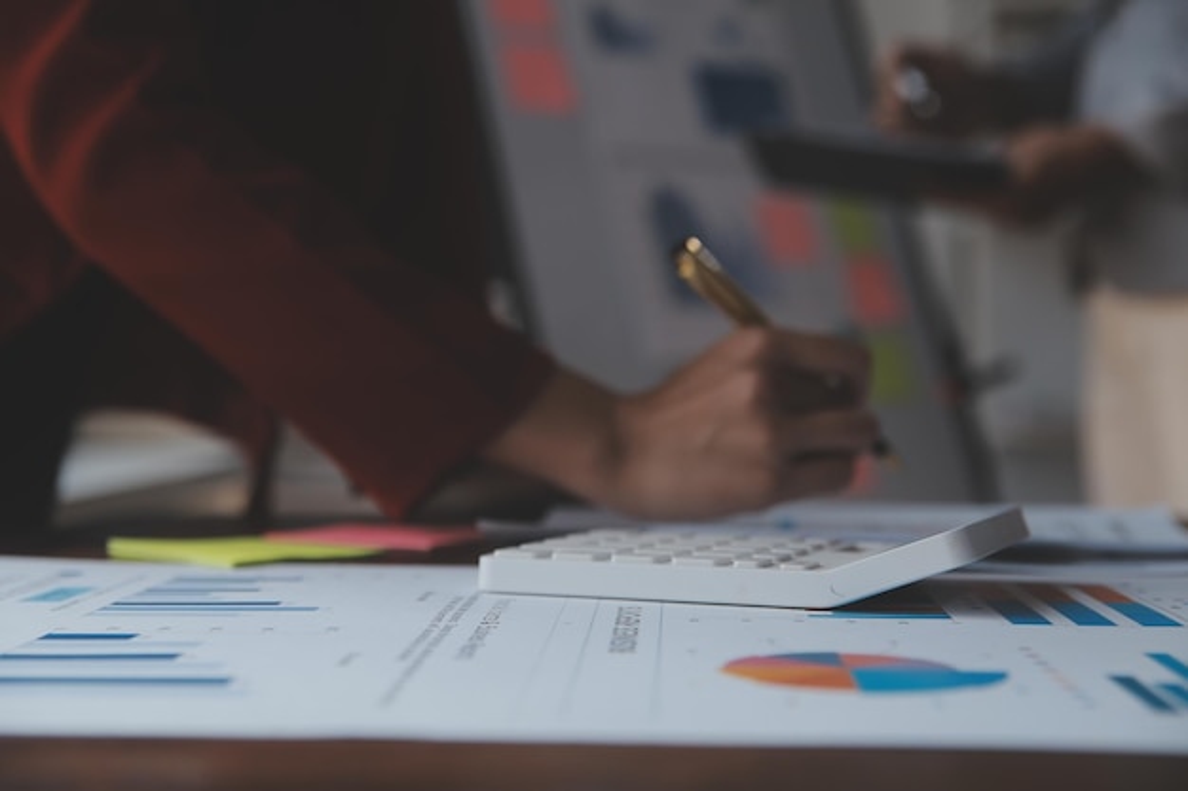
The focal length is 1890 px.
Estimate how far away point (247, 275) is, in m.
0.703
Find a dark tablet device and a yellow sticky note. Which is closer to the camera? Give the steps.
Dark tablet device: at (875, 164), depth ≈ 122.8 cm
Yellow sticky note: at (226, 551), depth ≈ 67.7 cm
Compare the depths: 67.7 < 122.8
Closer: yellow sticky note
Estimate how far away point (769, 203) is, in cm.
141.8
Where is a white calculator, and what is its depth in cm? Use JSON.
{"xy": [741, 562], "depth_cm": 59.5}
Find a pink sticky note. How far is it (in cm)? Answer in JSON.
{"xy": [378, 535], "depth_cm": 73.7}
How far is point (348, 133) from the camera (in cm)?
94.4
